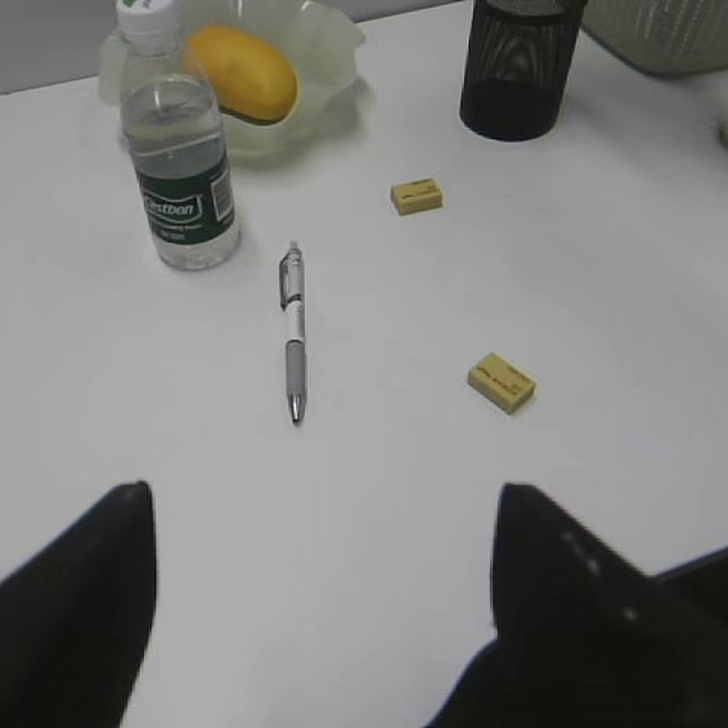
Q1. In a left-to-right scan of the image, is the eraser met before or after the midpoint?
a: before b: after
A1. b

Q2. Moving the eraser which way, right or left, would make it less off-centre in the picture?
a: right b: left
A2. b

